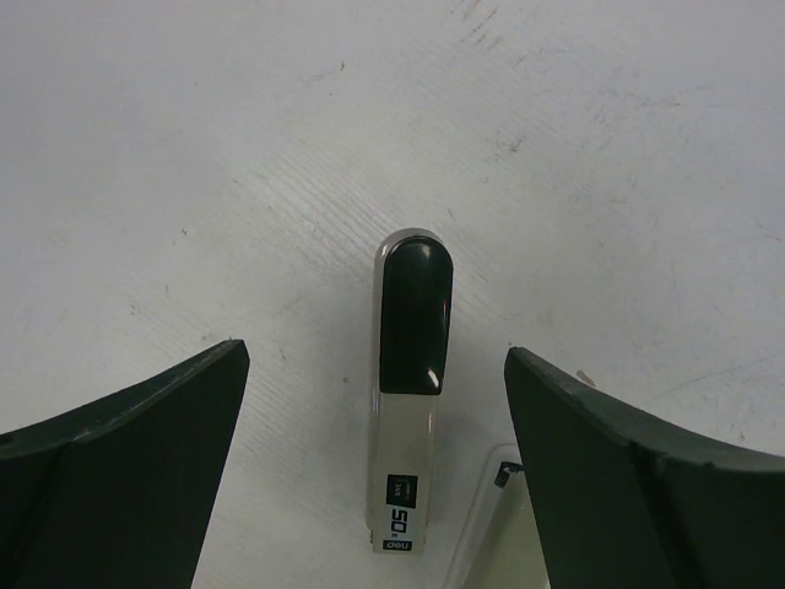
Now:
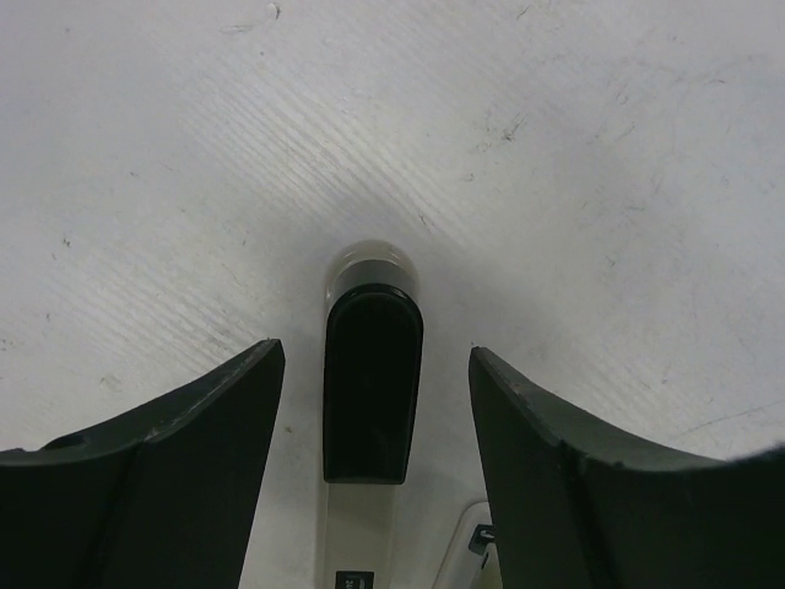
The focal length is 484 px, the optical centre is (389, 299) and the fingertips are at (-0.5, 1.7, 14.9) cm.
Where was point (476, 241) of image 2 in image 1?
[491, 228]
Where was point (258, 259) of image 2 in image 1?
[325, 243]
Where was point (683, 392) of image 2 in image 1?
[671, 352]
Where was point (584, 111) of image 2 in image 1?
[571, 128]
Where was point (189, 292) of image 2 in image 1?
[271, 270]
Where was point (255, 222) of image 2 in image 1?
[323, 215]
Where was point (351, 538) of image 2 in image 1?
[400, 443]
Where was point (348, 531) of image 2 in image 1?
[398, 438]
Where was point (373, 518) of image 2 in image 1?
[418, 425]
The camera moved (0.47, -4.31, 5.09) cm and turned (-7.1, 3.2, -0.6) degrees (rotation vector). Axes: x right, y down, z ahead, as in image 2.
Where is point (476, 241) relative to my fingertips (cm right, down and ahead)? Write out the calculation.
In image 1: (491, 228)
Lens distortion: small
With the camera's turn undone = (491, 228) rotated by (7.1, -3.2, 0.6) degrees = (466, 167)
Disparity in y = 167 - 241 = -74 px
Pixels from centre = 167 - 299 = -132 px
Depth = (focal length * move down - pixels from centre * move ahead) / disparity = (484 * (-4.31) - (-132) * 5.09) / (-74) = (-2086.04 - (-671.88)) / (-74) = -1414.16 / (-74) = 19.1 cm
Right of the camera = (x - centre x) * depth / focal length = (476 - 389) * 19.1 / 484 = 3.4 cm
Down from the camera = (y - centre y) * depth / focal length = (241 - 299) * 19.1 / 484 = -2.3 cm
Offset = (right, down, depth) - fingertips = (3.4, -2.3, 19.1) - (-0.5, 1.7, 14.9) = (3.9, -4.0, 4.2) cm
If I closed now, would that point be between the fingertips? no
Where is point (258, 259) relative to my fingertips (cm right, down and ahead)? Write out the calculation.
In image 1: (325, 243)
Lens distortion: small
With the camera's turn undone = (325, 243) rotated by (7.1, -3.2, 0.6) degrees = (296, 179)
Disparity in y = 179 - 259 = -80 px
Pixels from centre = 179 - 299 = -120 px
Depth = (focal length * move down - pixels from centre * move ahead) / disparity = (484 * (-4.31) - (-120) * 5.09) / (-80) = (-2086.04 - (-610.8)) / (-80) = -1475.24 / (-80) = 18.4 cm
Right of the camera = (x - centre x) * depth / focal length = (258 - 389) * 18.4 / 484 = -5.0 cm
Down from the camera = (y - centre y) * depth / focal length = (259 - 299) * 18.4 / 484 = -1.5 cm
Offset = (right, down, depth) - fingertips = (-5.0, -1.5, 18.4) - (-0.5, 1.7, 14.9) = (-4.5, -3.2, 3.5) cm
If I closed now, would that point be between the fingertips? no
